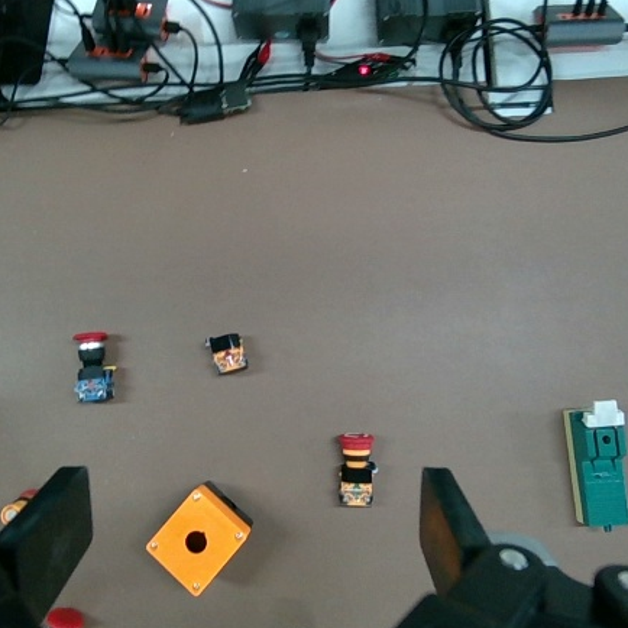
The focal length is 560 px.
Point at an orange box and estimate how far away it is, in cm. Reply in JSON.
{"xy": [203, 534], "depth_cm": 56.4}
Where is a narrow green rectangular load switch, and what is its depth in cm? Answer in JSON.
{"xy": [595, 431], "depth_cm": 57.8}
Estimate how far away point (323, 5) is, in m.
0.666
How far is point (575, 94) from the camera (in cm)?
69.0
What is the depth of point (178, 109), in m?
0.699
